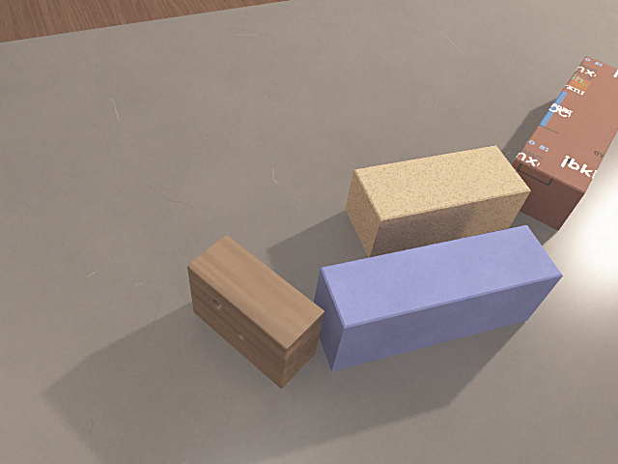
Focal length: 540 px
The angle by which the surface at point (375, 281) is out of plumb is 90°.
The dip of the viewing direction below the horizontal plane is 51°.
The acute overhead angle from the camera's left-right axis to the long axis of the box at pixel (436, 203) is 18°.
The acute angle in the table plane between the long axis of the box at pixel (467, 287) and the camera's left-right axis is 18°.
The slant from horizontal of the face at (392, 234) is 90°.
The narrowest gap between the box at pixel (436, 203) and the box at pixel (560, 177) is 0.5 cm.
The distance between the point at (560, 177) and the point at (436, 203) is 8.2 cm.
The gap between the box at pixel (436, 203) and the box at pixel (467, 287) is 2.7 cm.
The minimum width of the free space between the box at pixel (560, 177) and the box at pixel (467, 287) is 5.5 cm.
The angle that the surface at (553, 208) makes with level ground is 90°.
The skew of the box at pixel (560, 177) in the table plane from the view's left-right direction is 55°.
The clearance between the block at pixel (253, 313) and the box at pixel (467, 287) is 0.5 cm.
